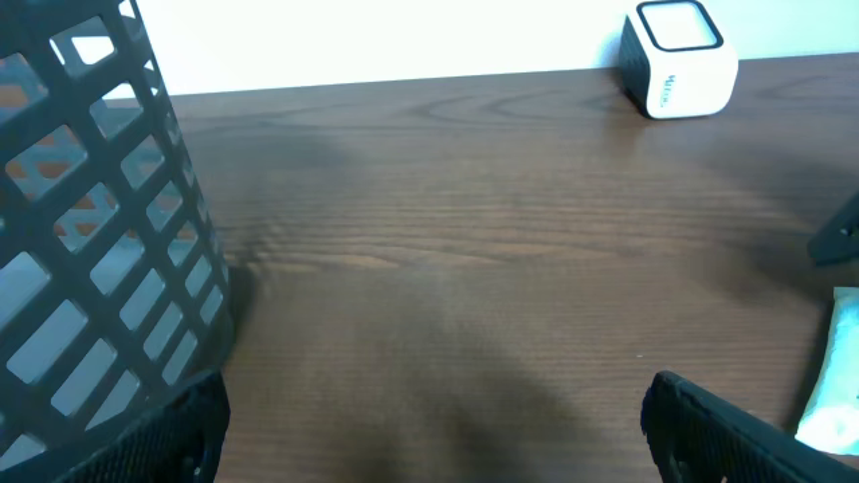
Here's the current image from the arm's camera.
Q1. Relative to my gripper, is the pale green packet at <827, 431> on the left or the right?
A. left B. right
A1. B. right

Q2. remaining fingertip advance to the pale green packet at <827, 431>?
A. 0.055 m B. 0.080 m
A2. B. 0.080 m

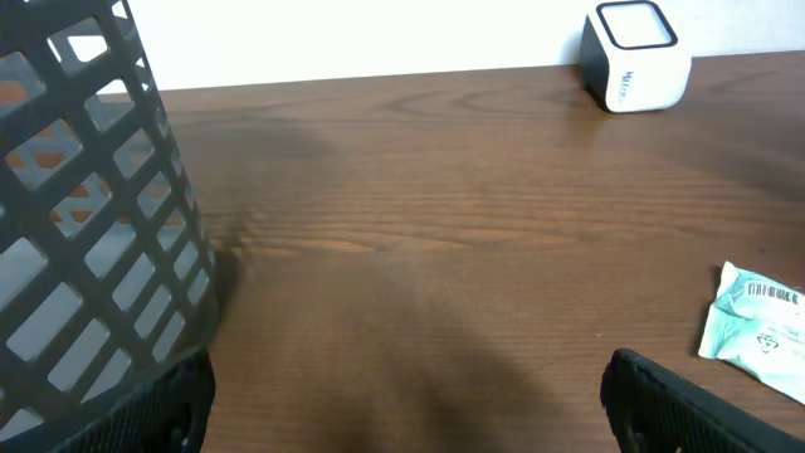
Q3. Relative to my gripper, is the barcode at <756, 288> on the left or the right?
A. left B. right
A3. B. right

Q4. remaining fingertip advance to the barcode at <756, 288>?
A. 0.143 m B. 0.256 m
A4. A. 0.143 m

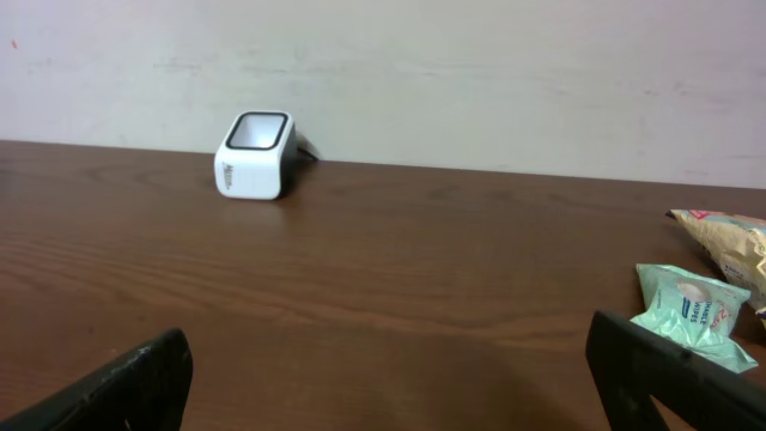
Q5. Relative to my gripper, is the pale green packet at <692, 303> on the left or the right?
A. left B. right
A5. B. right

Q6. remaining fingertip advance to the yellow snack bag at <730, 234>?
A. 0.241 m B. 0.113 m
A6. A. 0.241 m

